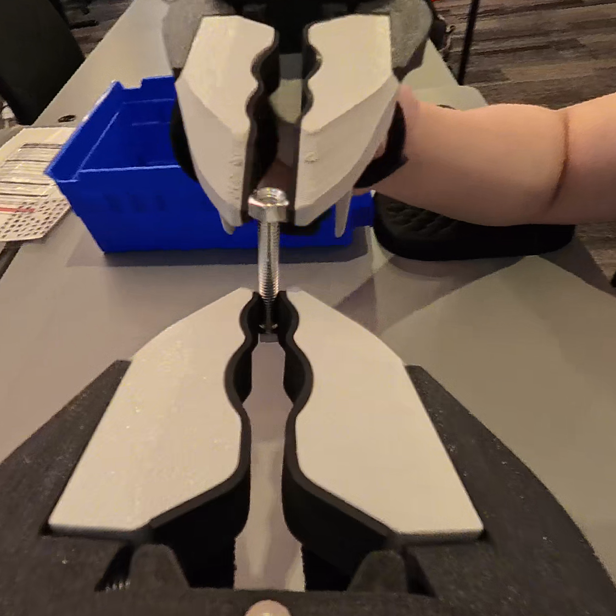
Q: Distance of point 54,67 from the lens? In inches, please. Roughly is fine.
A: About 45 in
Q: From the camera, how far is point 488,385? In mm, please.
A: About 335 mm
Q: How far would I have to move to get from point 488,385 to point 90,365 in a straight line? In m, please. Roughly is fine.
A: About 0.32 m
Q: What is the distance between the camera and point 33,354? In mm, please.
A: About 367 mm
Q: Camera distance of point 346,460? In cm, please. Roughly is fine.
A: About 7 cm
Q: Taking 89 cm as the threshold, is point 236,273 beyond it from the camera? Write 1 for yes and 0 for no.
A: 0
